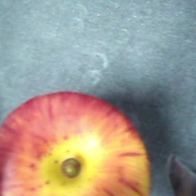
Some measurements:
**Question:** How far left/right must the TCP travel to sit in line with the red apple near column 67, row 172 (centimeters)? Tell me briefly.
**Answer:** It's 0.3 centimeters to the left.

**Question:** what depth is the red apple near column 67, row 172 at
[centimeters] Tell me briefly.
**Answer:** Estimated at 10.1 centimeters.

